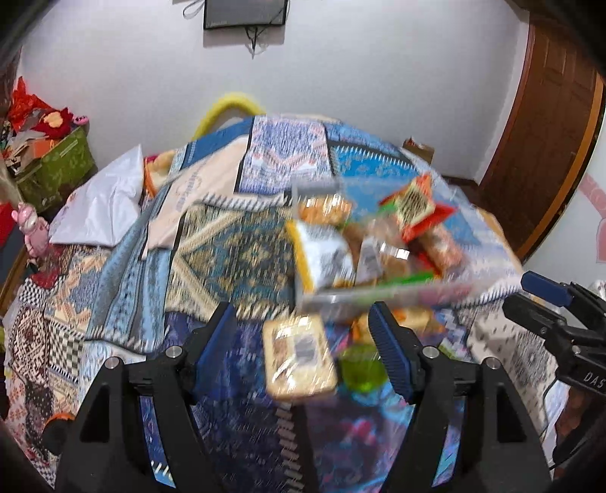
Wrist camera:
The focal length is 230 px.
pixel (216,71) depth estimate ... 0.89 m.
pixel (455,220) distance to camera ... 0.36 m.
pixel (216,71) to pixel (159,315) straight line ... 1.22 m.
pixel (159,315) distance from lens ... 0.23 m.
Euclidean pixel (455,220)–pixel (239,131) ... 0.50 m.
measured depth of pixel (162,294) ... 0.25 m.
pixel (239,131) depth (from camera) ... 0.49 m.
